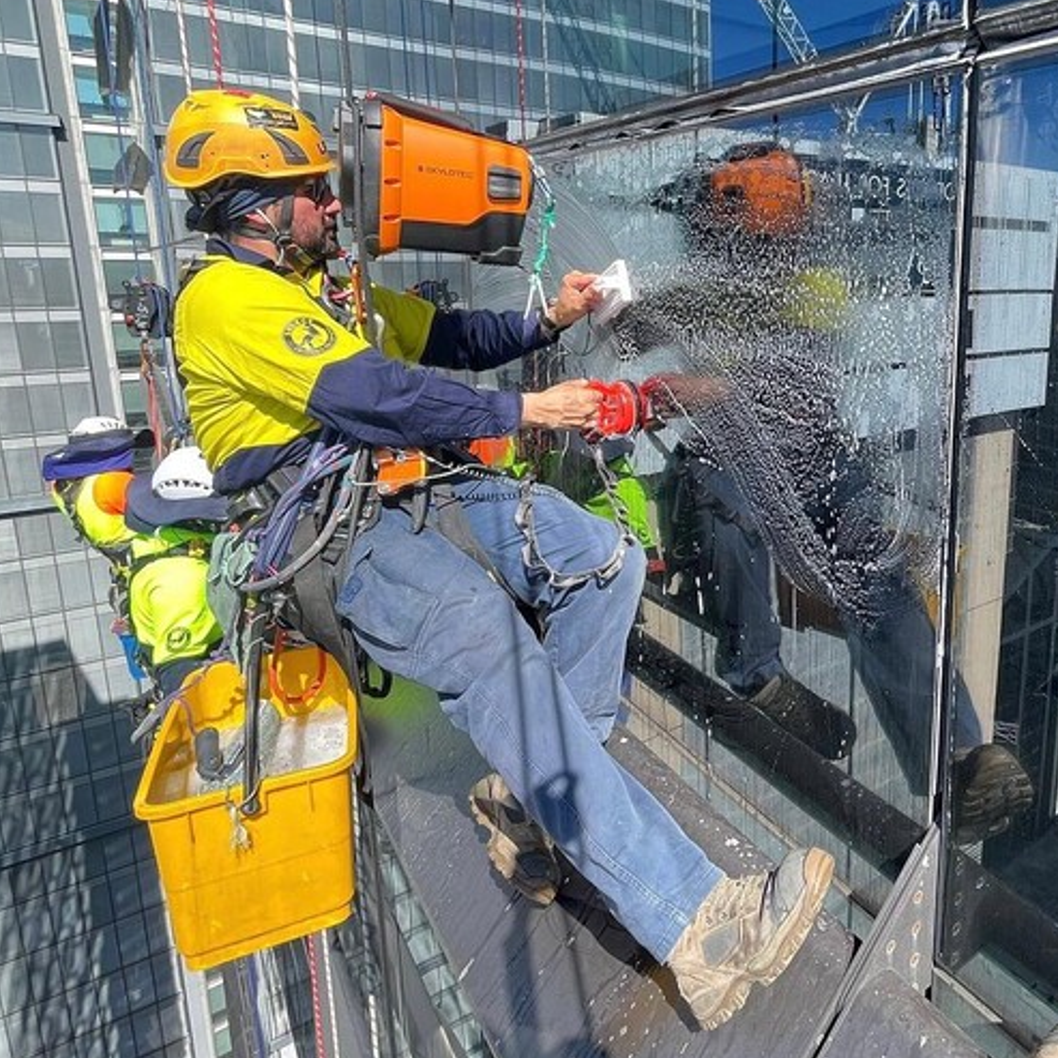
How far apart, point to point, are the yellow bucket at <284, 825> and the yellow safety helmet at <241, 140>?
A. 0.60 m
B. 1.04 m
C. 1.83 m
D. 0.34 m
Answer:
B
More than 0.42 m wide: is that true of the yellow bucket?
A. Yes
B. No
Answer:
B
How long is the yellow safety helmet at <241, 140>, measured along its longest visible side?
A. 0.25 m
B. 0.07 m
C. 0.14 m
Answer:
A
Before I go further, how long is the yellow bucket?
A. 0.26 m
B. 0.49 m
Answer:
B
